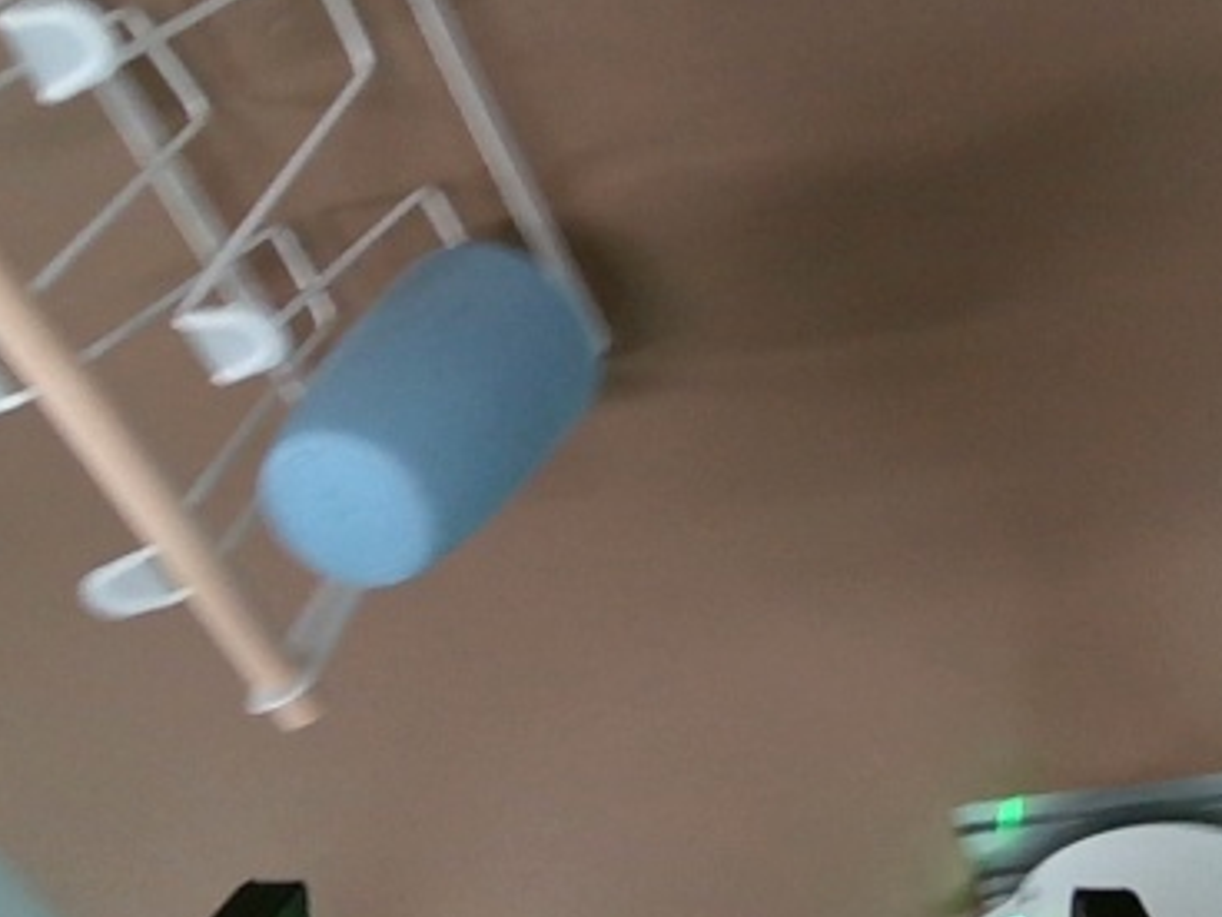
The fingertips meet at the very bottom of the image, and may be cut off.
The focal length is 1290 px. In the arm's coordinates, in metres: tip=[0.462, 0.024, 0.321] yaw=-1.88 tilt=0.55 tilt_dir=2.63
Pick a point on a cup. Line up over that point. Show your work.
Cup: at (430, 420)
Going straight down, the gripper lands at: (858, 44)
Offset right in the image ≈ -0.113 m
Offset up in the image ≈ -0.069 m
Image right, in the arm's axes = (cos(yaw), sin(yaw)) = (cos(-1.88), sin(-1.88)) = (-0.304, -0.953)
Image up, in the arm's axes = (-sin(yaw), cos(yaw)) = (0.953, -0.304)
Move = offset right * image right + offset up * image up = -0.113 * (-0.304, -0.953) + (-0.069) * (0.953, -0.304) = (-0.031, 0.129) m
Target = tip + move = (0.462, 0.024) + (-0.031, 0.129) = (0.431, 0.153) m
Length of the move = sqrt((-0.031)^2 + 0.129^2) = 0.133 m
Already lined up (within 0.02 m)? 0.133 >= 0.02, so no
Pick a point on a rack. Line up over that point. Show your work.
Rack: at (207, 107)
Going straight down, the gripper lands at: (858, 44)
Offset right in the image ≈ -0.233 m
Offset up in the image ≈ -0.028 m
Image right, in the arm's axes = (cos(yaw), sin(yaw)) = (cos(-1.88), sin(-1.88)) = (-0.304, -0.953)
Image up, in the arm's axes = (-sin(yaw), cos(yaw)) = (0.953, -0.304)
Move = offset right * image right + offset up * image up = -0.233 * (-0.304, -0.953) + (-0.028) * (0.953, -0.304) = (0.044, 0.231) m
Target = tip + move = (0.462, 0.024) + (0.044, 0.231) = (0.506, 0.255) m
Length of the move = sqrt(0.044^2 + 0.231^2) = 0.235 m
Already lined up (within 0.02 m)? 0.235 >= 0.02, so no
